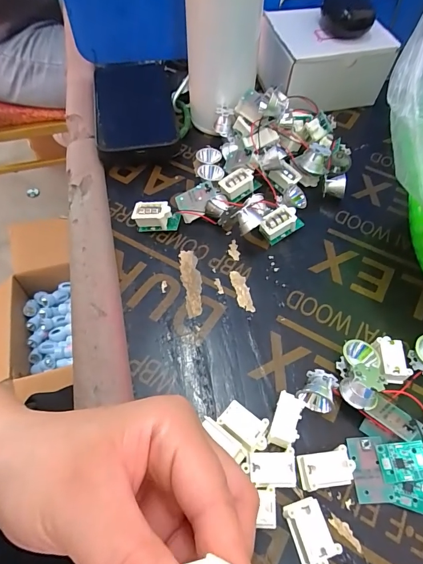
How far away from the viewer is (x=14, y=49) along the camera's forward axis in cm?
81.6

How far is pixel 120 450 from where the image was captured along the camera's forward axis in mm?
132

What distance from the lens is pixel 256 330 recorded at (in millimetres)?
242

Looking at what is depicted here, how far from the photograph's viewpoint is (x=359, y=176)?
33.3cm

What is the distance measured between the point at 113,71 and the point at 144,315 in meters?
0.296

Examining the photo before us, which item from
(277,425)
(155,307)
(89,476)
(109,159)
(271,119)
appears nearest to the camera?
(89,476)

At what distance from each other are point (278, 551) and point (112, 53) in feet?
1.675

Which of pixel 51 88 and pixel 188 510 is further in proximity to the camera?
pixel 51 88

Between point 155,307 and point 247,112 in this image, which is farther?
point 247,112

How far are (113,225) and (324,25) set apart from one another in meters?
0.298

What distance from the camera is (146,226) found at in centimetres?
29.0

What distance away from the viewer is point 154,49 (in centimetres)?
41.6

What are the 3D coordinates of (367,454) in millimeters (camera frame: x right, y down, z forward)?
(88, 97, 193)

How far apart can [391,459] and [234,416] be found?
0.089m

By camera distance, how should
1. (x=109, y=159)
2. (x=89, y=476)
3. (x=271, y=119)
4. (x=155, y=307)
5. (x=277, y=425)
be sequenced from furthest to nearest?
(x=109, y=159) → (x=271, y=119) → (x=155, y=307) → (x=277, y=425) → (x=89, y=476)

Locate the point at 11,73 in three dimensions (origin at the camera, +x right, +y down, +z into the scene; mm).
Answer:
(-452, -472, 841)

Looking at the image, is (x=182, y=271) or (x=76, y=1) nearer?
(x=182, y=271)

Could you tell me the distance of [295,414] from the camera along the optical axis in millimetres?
196

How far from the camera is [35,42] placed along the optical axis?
2.689 ft

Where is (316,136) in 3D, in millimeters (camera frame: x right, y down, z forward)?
(94, -129, 313)

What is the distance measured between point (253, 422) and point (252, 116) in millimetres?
256

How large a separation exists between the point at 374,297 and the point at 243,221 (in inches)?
4.43

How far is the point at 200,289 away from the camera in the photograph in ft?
0.861
